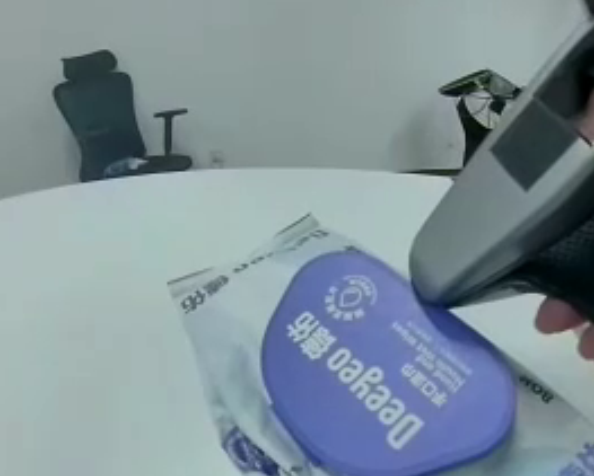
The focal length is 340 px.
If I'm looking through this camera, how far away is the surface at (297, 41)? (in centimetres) 255 centimeters.
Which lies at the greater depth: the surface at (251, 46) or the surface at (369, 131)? The surface at (369, 131).
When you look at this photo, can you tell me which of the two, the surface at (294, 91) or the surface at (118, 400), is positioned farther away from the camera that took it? The surface at (294, 91).
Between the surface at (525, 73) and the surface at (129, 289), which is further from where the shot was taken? The surface at (525, 73).
